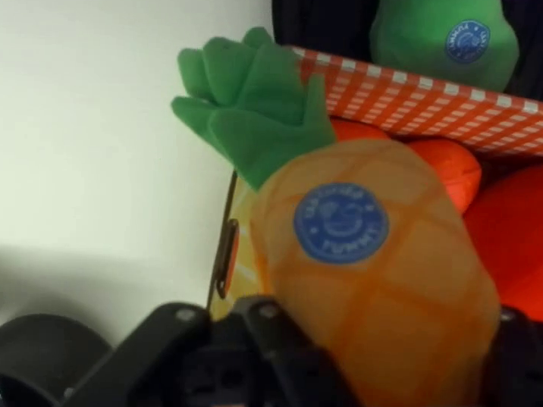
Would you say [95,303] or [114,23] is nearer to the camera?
[114,23]

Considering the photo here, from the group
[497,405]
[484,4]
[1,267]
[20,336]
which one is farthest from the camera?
[1,267]

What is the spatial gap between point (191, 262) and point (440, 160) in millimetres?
161

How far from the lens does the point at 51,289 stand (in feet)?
1.16

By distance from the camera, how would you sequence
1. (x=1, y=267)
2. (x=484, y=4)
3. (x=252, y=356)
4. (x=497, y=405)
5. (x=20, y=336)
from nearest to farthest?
(x=497, y=405) < (x=252, y=356) < (x=484, y=4) < (x=20, y=336) < (x=1, y=267)

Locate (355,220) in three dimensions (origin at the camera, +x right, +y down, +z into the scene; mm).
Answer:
(19, 4, 131)

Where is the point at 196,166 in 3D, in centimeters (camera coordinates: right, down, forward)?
(-4.6, -2.3, 33.6)

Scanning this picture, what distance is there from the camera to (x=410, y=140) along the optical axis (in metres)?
0.30

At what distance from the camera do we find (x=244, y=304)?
0.418 feet

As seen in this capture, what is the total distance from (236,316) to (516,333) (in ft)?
0.19

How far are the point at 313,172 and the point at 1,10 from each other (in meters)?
0.26

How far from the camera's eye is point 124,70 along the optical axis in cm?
32.3

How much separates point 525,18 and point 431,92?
134mm

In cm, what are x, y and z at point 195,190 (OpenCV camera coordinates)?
(-4.7, -0.8, 34.0)

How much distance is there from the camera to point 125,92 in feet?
1.07

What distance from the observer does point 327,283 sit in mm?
125

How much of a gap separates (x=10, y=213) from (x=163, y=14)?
155 mm

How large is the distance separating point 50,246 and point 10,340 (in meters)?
0.07

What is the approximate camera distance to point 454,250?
13.0 cm

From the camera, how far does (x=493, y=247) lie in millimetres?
278

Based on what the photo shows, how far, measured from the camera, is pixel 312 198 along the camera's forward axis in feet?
0.45

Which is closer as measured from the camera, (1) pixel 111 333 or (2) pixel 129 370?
(2) pixel 129 370

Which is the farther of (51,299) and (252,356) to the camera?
(51,299)
